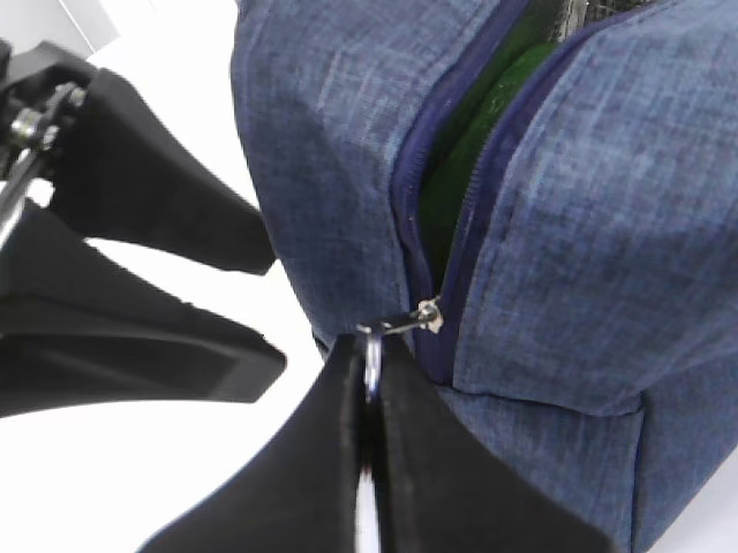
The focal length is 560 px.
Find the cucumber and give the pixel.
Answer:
(484, 128)

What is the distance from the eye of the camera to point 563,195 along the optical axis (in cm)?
9.5

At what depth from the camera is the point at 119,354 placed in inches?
5.75

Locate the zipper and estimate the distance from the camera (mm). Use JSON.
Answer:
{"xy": [461, 230], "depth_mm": 109}

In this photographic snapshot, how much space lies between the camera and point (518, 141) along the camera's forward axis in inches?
3.84

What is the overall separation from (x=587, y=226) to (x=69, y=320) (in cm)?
11.8

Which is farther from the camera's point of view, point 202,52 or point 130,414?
point 202,52

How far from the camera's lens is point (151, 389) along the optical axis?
14.9 centimetres

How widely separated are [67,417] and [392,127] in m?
0.287

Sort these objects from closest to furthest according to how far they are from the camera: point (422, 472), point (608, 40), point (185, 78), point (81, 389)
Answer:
point (422, 472), point (608, 40), point (81, 389), point (185, 78)

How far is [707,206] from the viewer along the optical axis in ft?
0.285

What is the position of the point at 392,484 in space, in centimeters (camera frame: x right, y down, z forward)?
(0.3, 2.8, 6.9)

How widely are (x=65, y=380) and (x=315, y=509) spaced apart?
4.33 inches

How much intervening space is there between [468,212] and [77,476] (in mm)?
270

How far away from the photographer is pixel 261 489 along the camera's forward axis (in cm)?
6.7

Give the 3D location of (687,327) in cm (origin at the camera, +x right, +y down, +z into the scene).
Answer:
(5.5, 1.3, 9.9)

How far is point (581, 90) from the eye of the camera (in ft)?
0.316

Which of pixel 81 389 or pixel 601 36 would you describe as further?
pixel 81 389

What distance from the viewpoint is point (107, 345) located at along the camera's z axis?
5.71 inches
